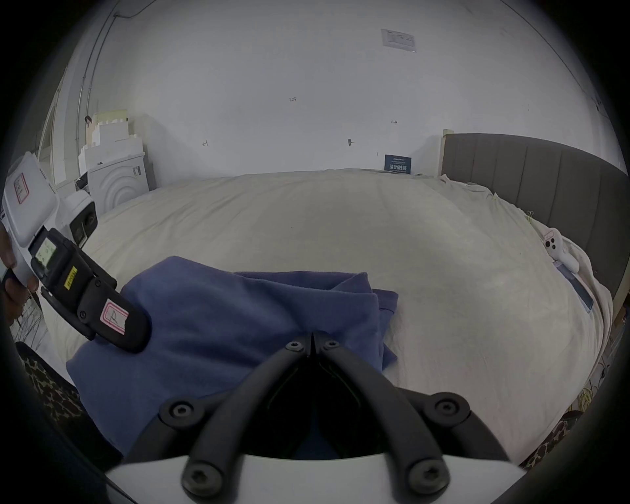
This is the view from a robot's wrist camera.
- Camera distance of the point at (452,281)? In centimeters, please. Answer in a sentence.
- The distance from the camera to the point at (452,281) is 17.6 centimetres.
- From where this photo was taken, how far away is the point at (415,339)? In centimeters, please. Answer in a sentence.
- The point at (415,339) sits 12.6 centimetres from the camera.
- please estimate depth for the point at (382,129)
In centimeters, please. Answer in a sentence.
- From the lens, the point at (382,129) is about 92.0 centimetres away.
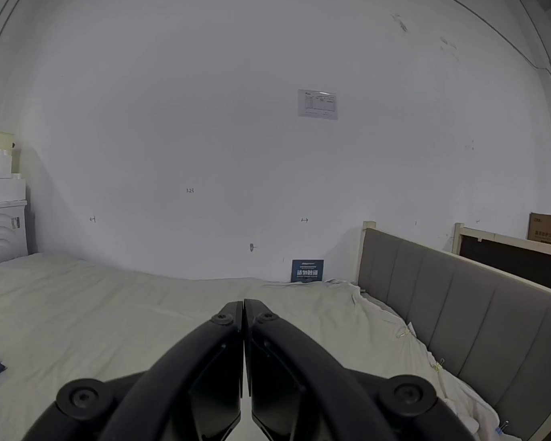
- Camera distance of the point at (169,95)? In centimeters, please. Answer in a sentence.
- The distance from the camera to the point at (169,95) is 105.0 centimetres.
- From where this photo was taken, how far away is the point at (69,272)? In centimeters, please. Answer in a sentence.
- The point at (69,272) sits 83.3 centimetres from the camera.
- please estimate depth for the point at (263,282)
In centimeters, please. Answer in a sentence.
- From the lens, the point at (263,282) is about 115.5 centimetres away.
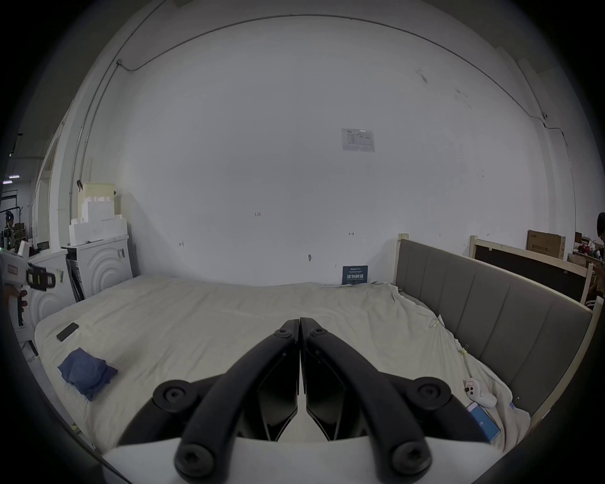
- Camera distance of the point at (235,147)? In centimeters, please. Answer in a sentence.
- The distance from the camera to the point at (235,147) is 107.3 centimetres.
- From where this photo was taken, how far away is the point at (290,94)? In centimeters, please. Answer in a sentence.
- The point at (290,94) sits 100.2 centimetres from the camera.
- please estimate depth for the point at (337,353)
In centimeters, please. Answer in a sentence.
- From the lens, the point at (337,353) is about 6.7 centimetres away.
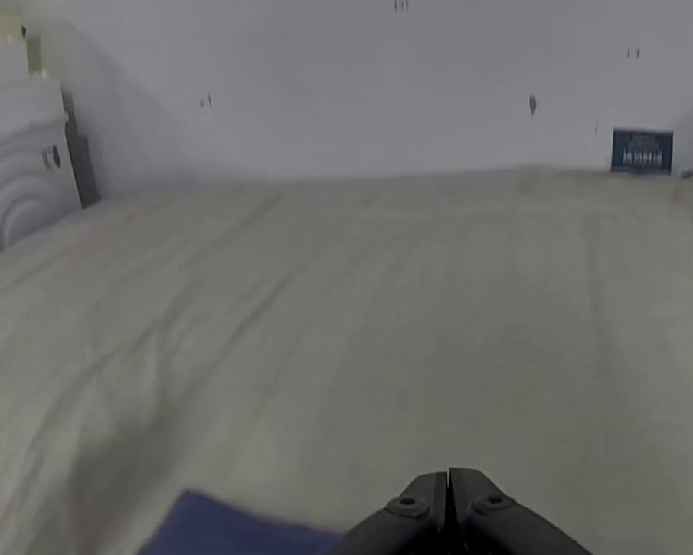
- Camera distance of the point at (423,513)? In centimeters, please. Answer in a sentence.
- The distance from the camera to the point at (423,513) is 8.1 centimetres.
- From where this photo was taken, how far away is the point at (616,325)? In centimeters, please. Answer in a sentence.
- The point at (616,325) sits 37.3 centimetres from the camera.
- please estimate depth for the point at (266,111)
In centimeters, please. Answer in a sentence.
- From the lens, the point at (266,111) is about 125.3 centimetres away.
